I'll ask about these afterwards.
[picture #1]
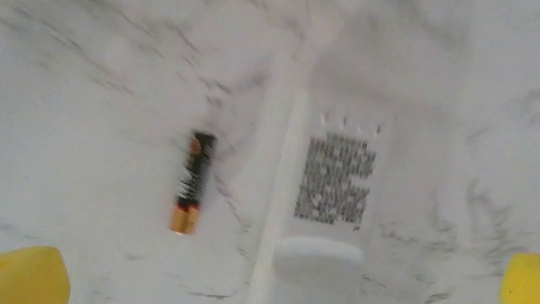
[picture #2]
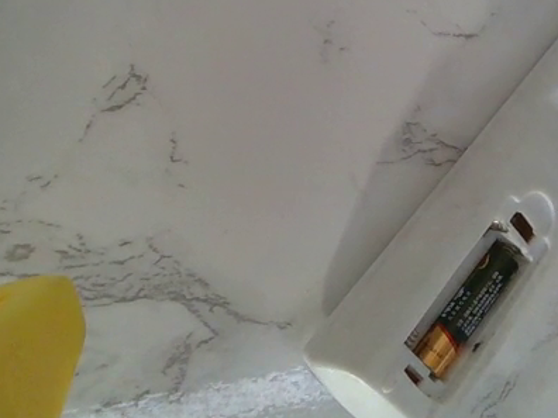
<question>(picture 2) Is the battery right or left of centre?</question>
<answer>Right</answer>
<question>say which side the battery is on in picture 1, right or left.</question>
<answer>Left</answer>
